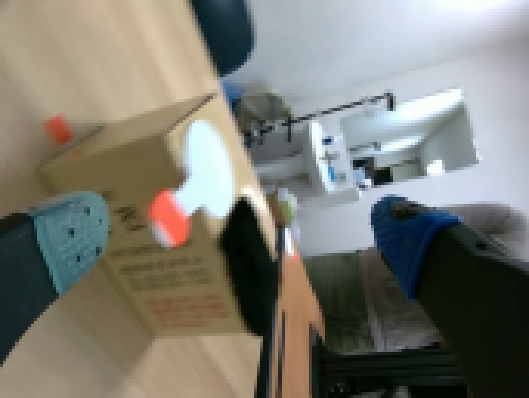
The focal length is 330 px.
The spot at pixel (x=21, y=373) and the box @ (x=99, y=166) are 13.2 cm apart.
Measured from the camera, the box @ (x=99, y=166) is 20.3 cm away.
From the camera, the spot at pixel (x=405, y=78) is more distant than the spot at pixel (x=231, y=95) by 33.8 cm.
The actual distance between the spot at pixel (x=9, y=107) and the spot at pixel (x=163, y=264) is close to 14.8 cm.
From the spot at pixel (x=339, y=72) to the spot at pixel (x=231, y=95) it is 75.9 cm.
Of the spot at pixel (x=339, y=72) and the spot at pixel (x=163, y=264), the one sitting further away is the spot at pixel (x=339, y=72).
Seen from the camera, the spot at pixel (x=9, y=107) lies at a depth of 21.5 cm.
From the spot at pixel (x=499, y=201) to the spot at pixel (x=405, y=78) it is 107.6 cm.
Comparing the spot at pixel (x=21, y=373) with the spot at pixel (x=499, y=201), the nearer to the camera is the spot at pixel (x=21, y=373).
